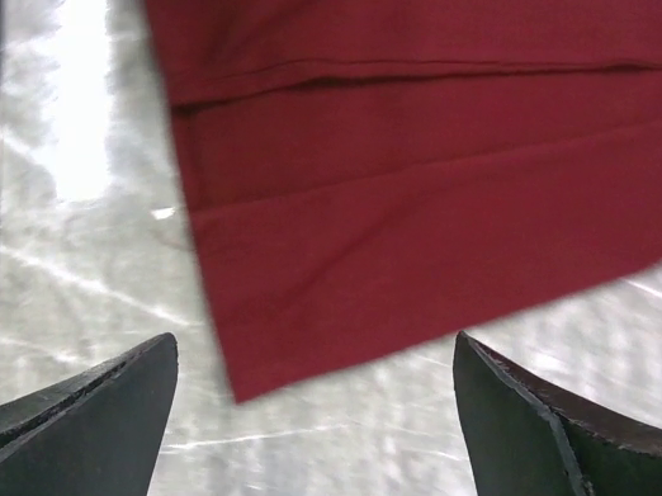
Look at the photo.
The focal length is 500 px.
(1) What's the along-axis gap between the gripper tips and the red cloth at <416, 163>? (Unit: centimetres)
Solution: roughly 14.8 centimetres
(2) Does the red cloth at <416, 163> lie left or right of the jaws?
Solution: right
